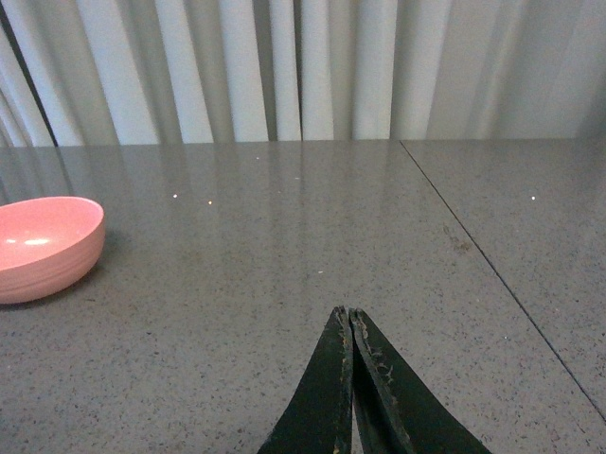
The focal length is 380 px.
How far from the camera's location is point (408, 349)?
0.934 ft

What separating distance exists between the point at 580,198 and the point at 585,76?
335 mm

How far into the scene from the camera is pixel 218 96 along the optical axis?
0.72 m

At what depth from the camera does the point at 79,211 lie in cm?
39.0

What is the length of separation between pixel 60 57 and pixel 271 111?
0.39 meters

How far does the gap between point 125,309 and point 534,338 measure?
0.34 meters

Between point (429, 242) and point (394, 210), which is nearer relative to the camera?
point (429, 242)

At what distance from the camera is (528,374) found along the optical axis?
264mm

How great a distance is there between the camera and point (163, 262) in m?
0.39

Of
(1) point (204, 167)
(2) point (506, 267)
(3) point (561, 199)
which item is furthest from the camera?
(1) point (204, 167)

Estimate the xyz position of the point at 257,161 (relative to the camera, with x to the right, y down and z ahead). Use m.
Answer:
(-0.079, -0.120, 0.642)

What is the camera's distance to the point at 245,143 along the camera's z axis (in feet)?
2.37

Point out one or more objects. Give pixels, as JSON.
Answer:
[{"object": "bowl", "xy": [43, 248]}]

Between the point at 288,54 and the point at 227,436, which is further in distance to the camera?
the point at 288,54

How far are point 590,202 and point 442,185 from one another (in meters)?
0.19

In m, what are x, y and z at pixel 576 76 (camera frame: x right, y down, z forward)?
(0.502, -0.287, 0.688)

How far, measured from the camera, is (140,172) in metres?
0.61

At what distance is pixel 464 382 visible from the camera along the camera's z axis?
0.849 feet
